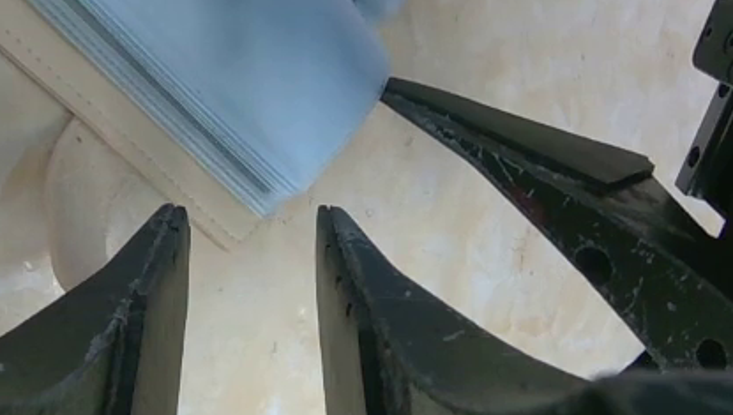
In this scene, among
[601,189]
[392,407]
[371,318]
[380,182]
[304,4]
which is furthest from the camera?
[380,182]

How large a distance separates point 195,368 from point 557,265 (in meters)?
0.18

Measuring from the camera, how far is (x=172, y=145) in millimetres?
185

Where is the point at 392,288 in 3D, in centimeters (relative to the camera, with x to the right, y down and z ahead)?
(0.3, 1.1, 10.5)

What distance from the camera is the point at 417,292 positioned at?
4.09 inches

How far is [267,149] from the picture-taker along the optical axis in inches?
7.68

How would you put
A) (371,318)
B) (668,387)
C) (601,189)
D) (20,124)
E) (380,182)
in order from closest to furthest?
(668,387) < (371,318) < (20,124) < (601,189) < (380,182)

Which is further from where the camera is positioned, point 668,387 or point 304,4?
point 304,4

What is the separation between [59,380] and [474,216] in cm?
23.2

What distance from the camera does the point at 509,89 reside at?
0.30 m

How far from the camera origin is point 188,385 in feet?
0.66

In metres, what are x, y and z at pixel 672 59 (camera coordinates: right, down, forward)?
(0.151, -0.076, 0.403)

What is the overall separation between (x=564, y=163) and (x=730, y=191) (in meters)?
0.06

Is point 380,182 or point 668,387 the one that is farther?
point 380,182

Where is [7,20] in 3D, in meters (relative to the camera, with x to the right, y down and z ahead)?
(-0.076, -0.040, 0.151)

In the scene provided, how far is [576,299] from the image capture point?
354 mm

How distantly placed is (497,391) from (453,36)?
0.694 feet

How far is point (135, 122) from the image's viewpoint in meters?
0.18

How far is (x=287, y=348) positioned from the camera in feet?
0.74

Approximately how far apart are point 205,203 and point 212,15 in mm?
50

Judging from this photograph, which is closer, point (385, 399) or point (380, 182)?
point (385, 399)

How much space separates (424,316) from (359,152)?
14.8 cm

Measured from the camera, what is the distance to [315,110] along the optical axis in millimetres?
205
